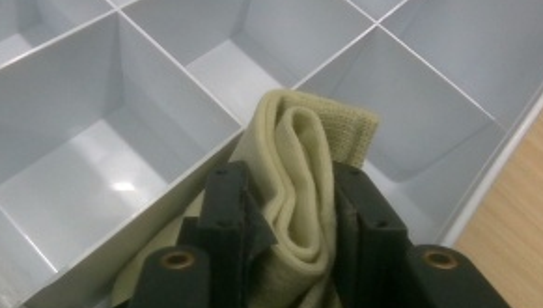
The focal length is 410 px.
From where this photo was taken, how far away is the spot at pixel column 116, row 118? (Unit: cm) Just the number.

17.9

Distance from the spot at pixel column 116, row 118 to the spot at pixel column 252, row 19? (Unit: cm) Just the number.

8.5

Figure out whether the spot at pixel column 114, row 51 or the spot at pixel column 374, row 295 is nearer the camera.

spot at pixel column 374, row 295

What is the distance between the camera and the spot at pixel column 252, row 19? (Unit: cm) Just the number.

20.9

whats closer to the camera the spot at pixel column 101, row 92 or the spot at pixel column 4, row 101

spot at pixel column 4, row 101

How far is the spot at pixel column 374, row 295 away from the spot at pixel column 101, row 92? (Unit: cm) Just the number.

13.7

